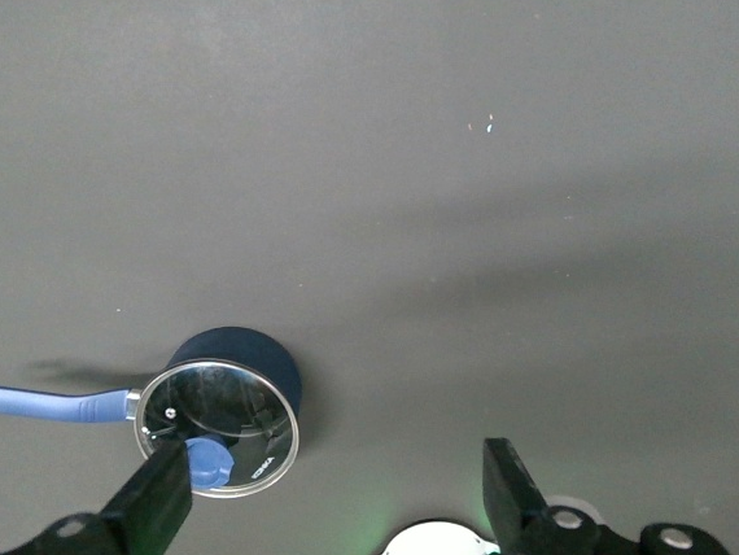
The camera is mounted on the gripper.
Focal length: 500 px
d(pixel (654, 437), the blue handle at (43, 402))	706 millimetres
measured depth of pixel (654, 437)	626 millimetres
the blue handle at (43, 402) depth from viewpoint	509 millimetres
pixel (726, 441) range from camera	628 millimetres
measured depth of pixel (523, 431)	622 millimetres
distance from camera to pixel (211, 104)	485 millimetres
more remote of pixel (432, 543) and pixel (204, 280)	pixel (432, 543)
